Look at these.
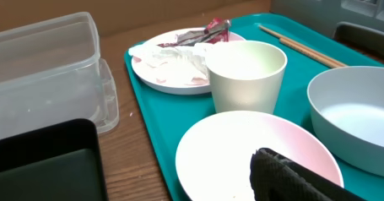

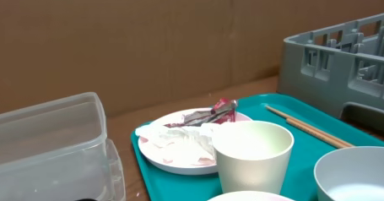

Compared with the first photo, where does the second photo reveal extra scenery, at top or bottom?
top

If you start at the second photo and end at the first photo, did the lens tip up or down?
down

